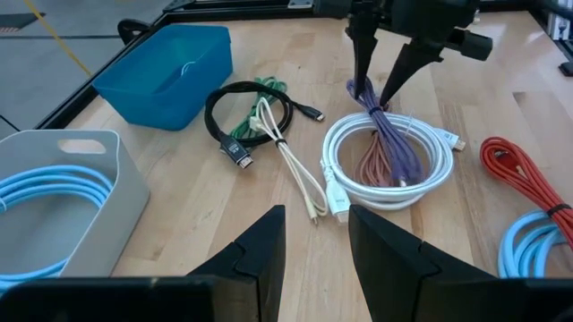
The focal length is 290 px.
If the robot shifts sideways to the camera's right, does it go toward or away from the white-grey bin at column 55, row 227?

Away from

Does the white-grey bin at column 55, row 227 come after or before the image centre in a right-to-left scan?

After

